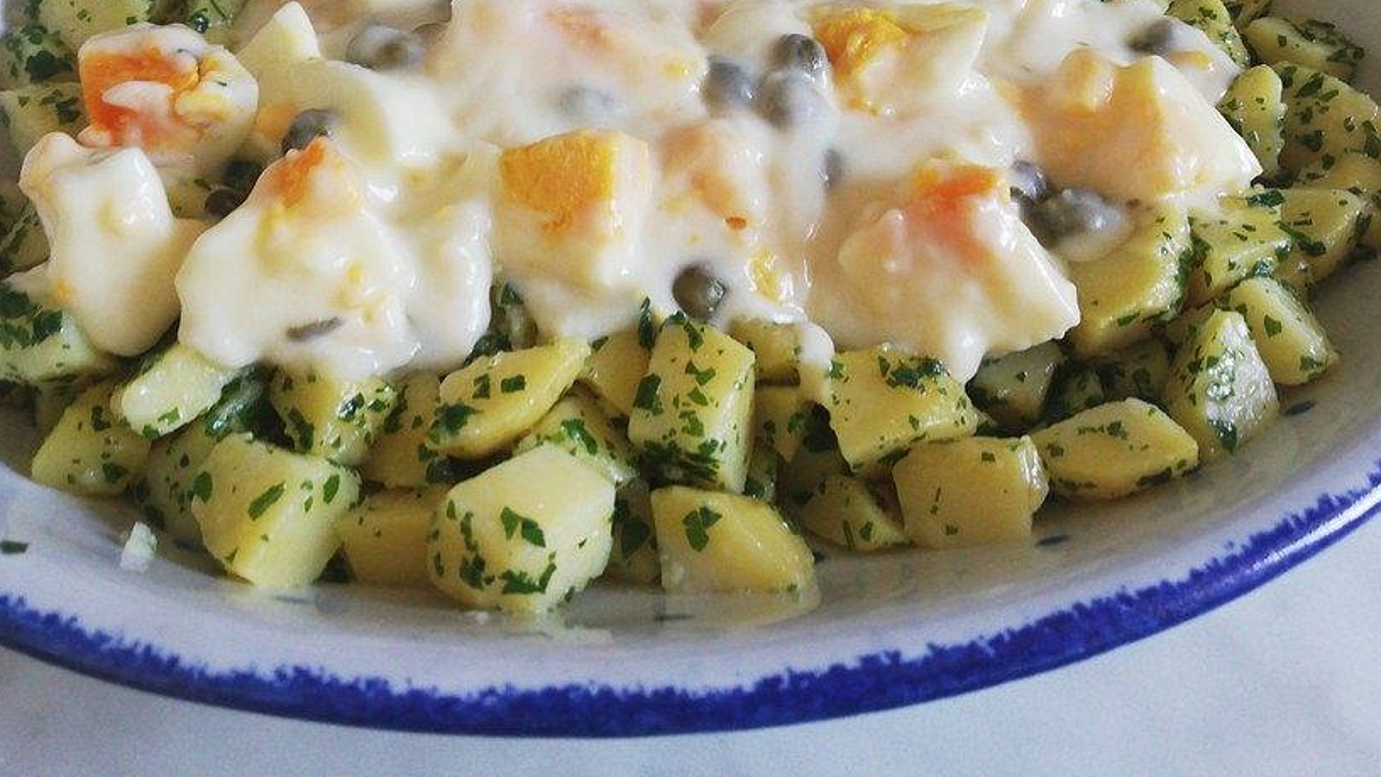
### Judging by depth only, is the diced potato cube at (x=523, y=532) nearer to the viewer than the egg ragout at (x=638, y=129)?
Yes.

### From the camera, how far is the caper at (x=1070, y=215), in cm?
Relative to the camera, the caper at (x=1070, y=215) sits at a depth of 35 cm.

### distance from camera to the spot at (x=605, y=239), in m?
In camera coordinates, the spot at (x=605, y=239) has a depth of 0.34 m.

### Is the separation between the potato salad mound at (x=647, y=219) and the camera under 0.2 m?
No.

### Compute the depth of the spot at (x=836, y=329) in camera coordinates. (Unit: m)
From the viewpoint of this photo, the spot at (x=836, y=329) is 0.34 m away.

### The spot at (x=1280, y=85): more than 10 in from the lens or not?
Yes.

